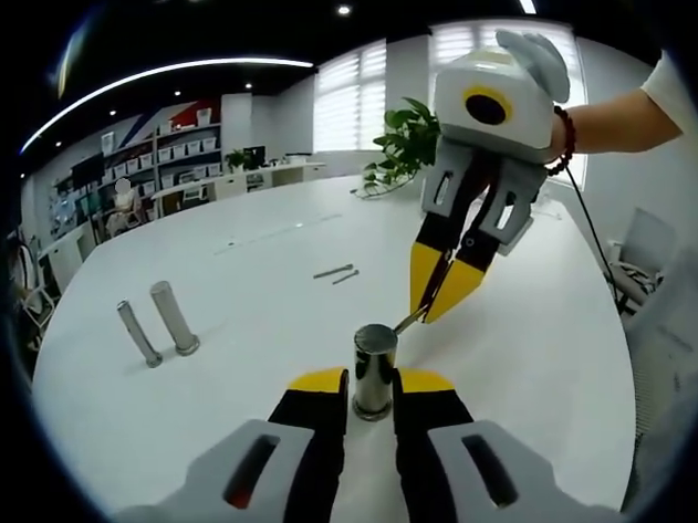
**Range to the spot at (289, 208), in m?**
0.596

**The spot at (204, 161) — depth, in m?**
3.785

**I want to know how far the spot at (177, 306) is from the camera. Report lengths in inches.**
6.1

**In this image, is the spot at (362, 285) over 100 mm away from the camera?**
Yes.

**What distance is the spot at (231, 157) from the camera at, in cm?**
270.9

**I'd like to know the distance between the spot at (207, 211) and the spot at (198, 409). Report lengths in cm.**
70.5

